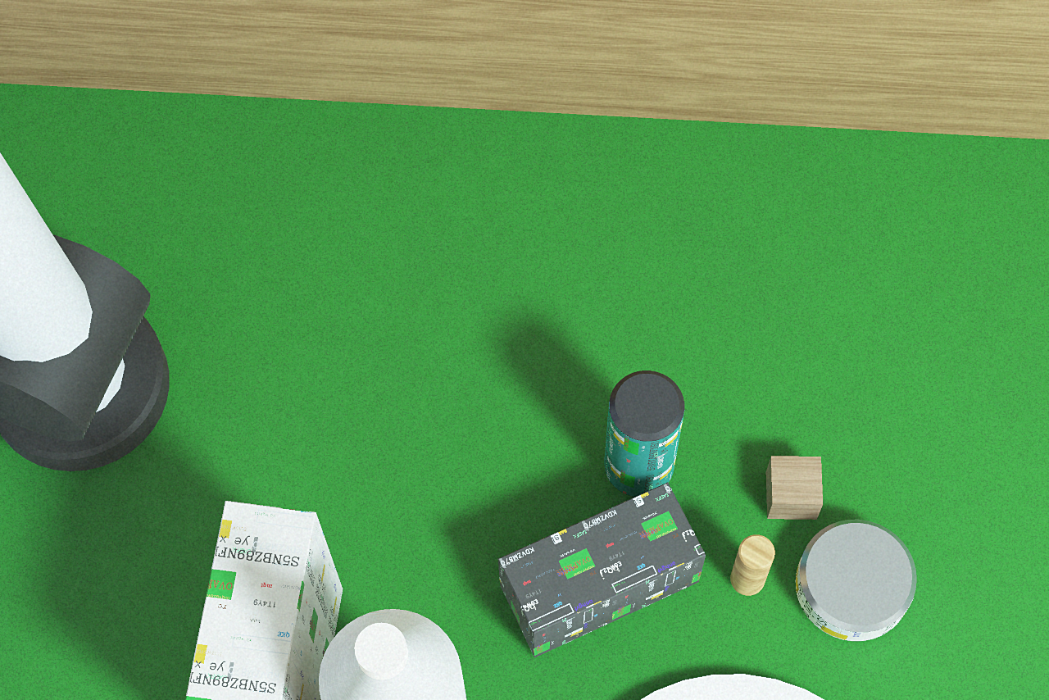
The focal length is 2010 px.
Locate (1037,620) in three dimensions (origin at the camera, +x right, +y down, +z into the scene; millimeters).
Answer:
(378, 200, 1481)

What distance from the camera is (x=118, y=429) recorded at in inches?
59.37

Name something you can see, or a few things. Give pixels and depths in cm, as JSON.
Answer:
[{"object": "cylinder", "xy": [752, 565], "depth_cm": 142.4}]

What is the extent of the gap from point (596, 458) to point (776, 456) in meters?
0.14

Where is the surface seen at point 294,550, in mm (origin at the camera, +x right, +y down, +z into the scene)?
(-150, 131, 1310)

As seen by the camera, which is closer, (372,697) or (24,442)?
(372,697)

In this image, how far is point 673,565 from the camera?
4.674 ft

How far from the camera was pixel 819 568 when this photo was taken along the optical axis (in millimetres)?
1462

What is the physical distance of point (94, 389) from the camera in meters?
1.44

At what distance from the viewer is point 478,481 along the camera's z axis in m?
1.53

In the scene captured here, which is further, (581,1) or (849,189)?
(849,189)

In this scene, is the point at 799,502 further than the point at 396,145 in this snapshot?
No

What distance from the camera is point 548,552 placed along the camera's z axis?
4.690ft

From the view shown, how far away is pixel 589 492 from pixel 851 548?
0.20 m

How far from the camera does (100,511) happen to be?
1.52m

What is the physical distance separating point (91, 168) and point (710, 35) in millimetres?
513

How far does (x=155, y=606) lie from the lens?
1.49 metres

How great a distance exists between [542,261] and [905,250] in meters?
0.29
